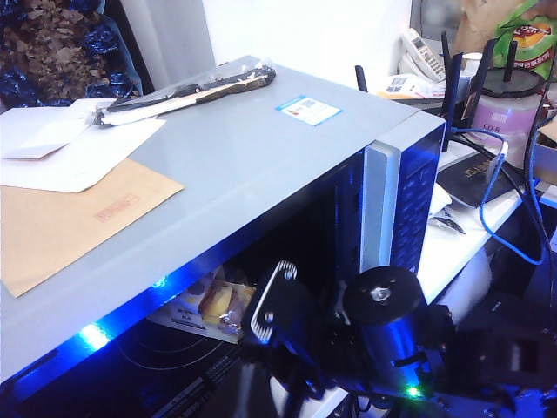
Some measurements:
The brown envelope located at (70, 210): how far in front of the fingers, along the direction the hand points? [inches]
8.7
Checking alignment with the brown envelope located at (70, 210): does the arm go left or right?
left
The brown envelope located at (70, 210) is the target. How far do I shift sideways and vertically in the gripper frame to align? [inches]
left: 6.7, down: 3.1
